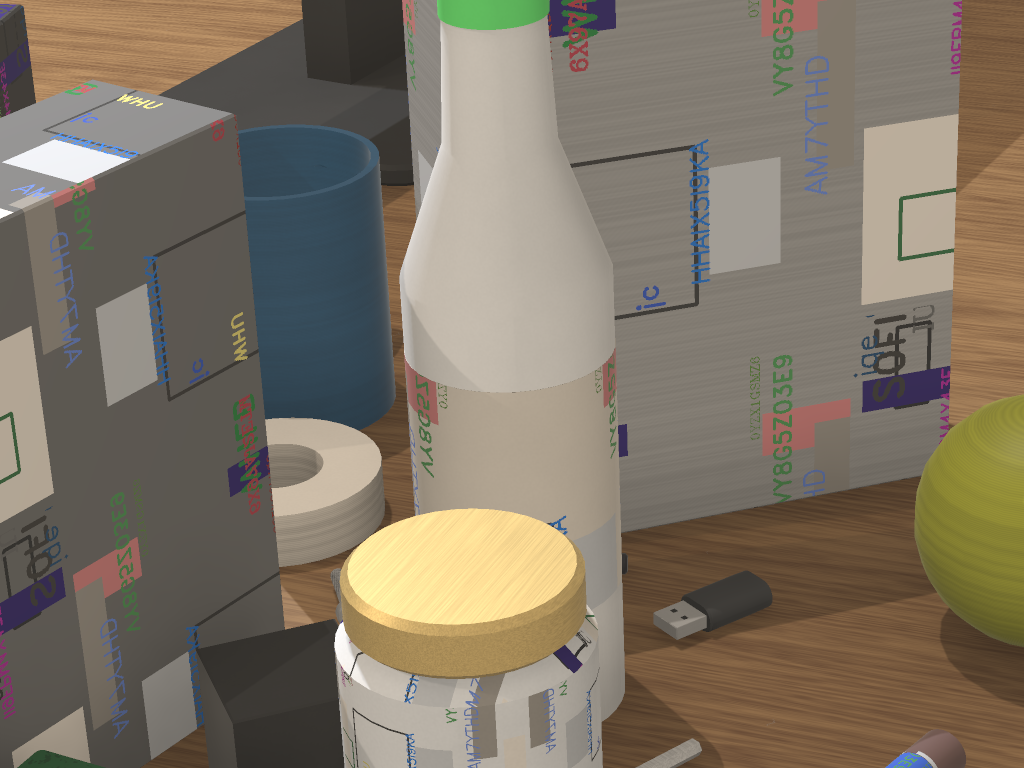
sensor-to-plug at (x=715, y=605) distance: 83 centimeters
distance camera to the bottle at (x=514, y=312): 73 centimeters
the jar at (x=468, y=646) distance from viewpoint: 63 centimeters
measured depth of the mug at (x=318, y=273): 94 centimeters
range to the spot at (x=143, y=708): 78 centimeters
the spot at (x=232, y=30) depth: 138 centimeters
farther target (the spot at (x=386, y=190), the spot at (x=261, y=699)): The spot at (x=386, y=190)
